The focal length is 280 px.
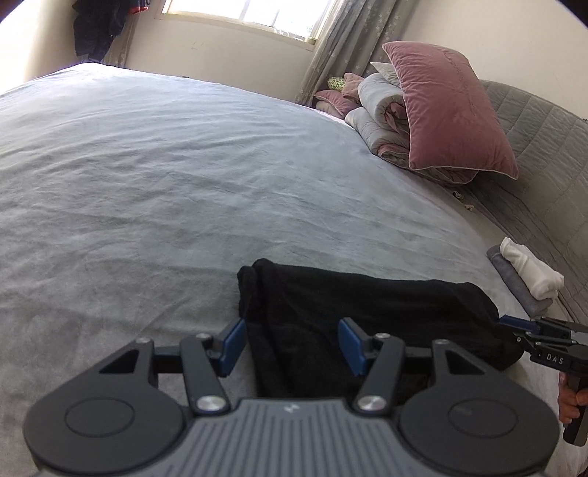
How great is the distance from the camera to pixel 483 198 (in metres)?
0.935

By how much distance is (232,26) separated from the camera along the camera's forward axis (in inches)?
65.53

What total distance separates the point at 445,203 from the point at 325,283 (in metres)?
0.712

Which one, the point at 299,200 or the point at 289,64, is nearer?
the point at 299,200

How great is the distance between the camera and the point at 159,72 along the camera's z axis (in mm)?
1791

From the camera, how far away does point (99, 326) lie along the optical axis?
5.80 inches

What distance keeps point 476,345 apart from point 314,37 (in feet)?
8.618

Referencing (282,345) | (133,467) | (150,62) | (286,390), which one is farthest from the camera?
(150,62)

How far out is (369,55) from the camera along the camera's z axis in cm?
184.5

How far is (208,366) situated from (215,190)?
0.291m

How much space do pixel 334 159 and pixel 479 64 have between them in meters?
1.434

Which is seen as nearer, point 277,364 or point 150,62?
point 277,364

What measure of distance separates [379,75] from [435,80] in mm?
515

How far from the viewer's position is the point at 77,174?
9.97 inches

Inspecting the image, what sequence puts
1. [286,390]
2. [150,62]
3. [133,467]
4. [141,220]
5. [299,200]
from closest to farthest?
1. [133,467]
2. [286,390]
3. [141,220]
4. [299,200]
5. [150,62]

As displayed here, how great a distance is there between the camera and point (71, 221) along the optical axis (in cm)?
20.1

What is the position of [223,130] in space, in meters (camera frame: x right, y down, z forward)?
(-0.148, -0.275, 0.535)

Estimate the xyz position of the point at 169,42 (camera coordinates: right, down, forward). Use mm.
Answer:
(-1053, -1850, 1626)

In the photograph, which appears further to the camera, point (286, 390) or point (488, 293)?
point (488, 293)

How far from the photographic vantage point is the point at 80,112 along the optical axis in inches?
16.14

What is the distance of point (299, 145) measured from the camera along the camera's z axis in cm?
64.2

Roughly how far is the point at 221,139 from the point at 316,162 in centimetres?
21.0

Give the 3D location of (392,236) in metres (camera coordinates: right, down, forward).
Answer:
(0.162, -0.034, 0.421)
